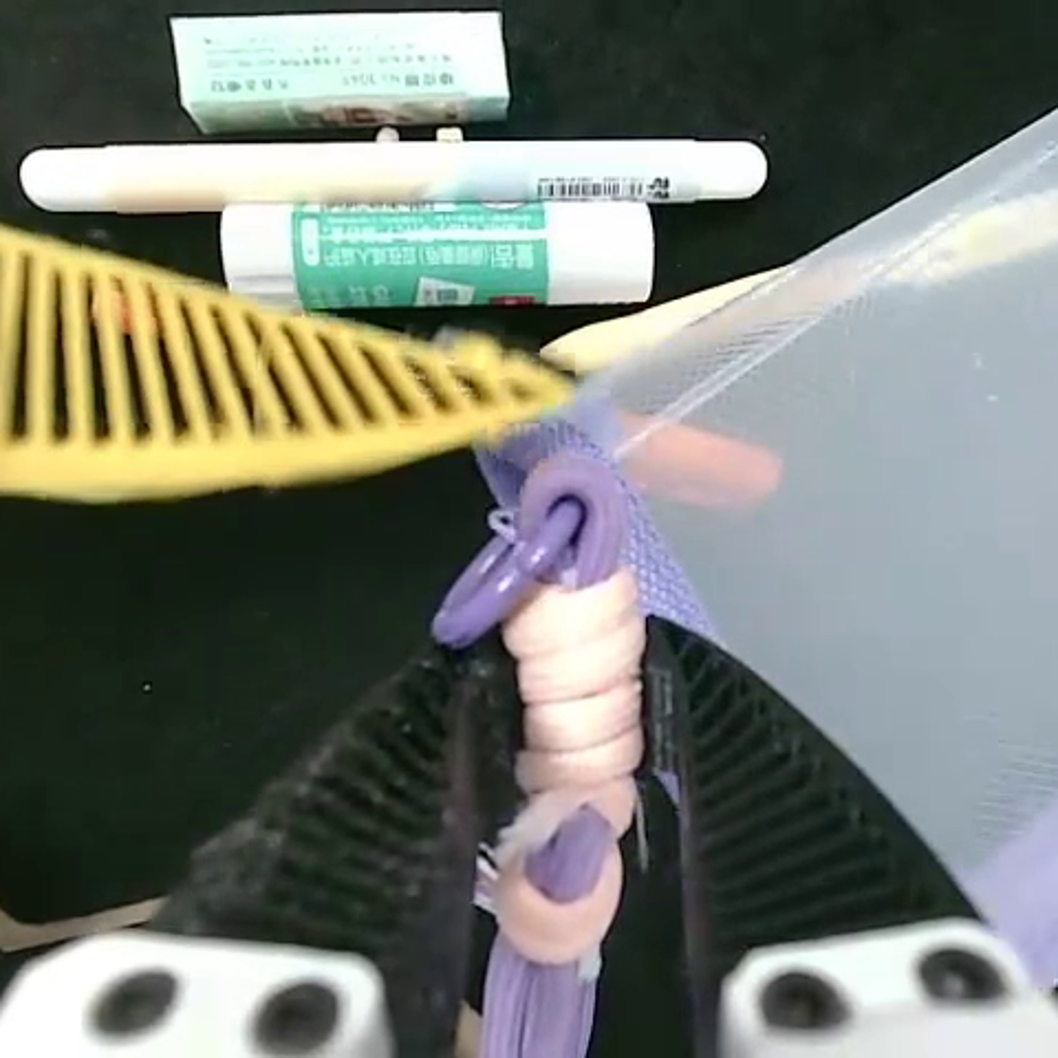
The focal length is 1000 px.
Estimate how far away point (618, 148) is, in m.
0.210
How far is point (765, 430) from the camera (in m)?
0.172
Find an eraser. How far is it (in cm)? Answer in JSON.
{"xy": [340, 67], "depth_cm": 19.4}
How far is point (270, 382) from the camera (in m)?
0.100
